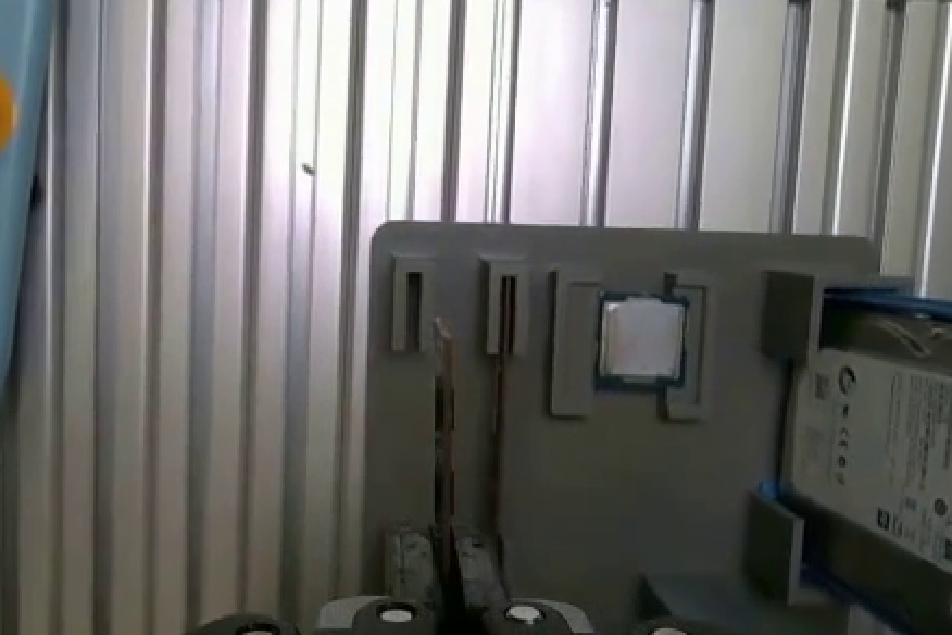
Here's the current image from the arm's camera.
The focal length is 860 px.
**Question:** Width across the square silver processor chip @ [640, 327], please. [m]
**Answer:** 0.032

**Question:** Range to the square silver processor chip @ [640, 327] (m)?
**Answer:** 0.337

